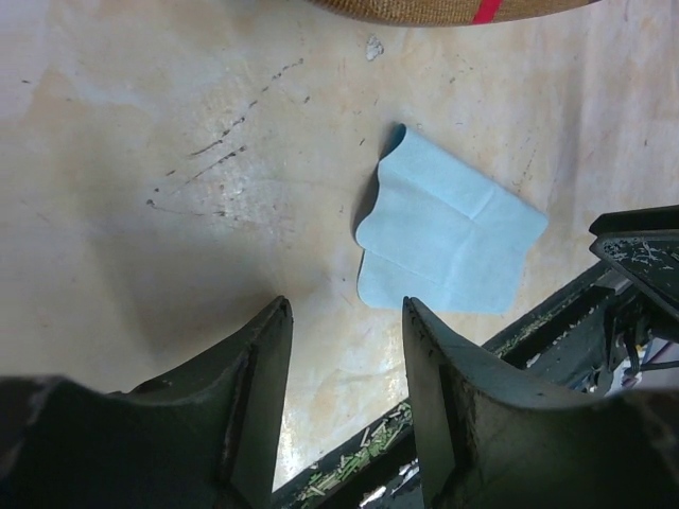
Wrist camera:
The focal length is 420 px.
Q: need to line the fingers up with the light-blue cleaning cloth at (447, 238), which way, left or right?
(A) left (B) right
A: (B) right
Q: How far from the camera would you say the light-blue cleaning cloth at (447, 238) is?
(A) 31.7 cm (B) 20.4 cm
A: (B) 20.4 cm
